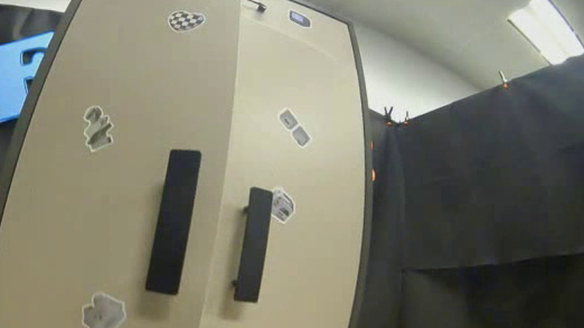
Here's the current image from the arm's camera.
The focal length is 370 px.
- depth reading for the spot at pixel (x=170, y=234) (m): 0.29
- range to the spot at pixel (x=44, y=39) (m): 0.91
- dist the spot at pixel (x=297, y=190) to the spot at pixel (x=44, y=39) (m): 1.03
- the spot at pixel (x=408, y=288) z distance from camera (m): 1.23
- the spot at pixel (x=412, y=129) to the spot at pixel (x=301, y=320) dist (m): 1.22
